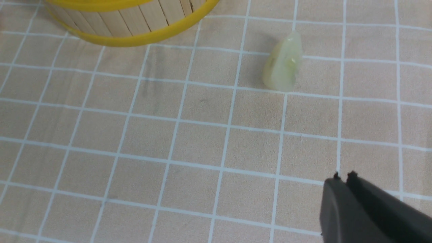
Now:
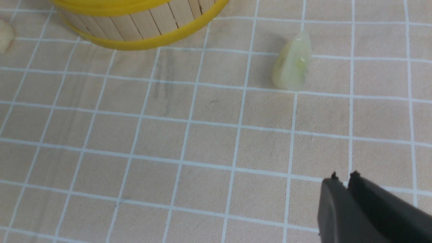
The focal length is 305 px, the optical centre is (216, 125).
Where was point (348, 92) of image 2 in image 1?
[337, 94]
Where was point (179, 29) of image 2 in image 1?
[169, 27]
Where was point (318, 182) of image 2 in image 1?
[306, 183]
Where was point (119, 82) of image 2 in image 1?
[107, 79]
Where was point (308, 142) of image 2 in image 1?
[297, 143]
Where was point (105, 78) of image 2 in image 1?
[93, 74]
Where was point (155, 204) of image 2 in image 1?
[141, 203]
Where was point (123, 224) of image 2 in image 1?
[108, 224]
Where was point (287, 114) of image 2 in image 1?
[276, 115]
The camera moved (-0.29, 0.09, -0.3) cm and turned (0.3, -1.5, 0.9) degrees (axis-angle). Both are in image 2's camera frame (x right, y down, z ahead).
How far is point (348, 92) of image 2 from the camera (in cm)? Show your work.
Same point in image 1: (337, 94)
Lens distortion: small
With the camera's turn undone = (337, 94) rotated by (-0.3, 1.5, -0.9) degrees = (346, 93)
Parallax in x = 346 - 348 = -2 px, too small to triangulate
Depth ≈ 28.4 cm
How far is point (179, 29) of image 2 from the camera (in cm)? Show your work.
Same point in image 1: (169, 27)
Lens distortion: small
With the camera's turn undone = (169, 27) rotated by (-0.3, 1.5, -0.9) degrees = (176, 30)
Parallax in x = 176 - 179 = -3 px, too small to triangulate
Depth ≈ 32.1 cm
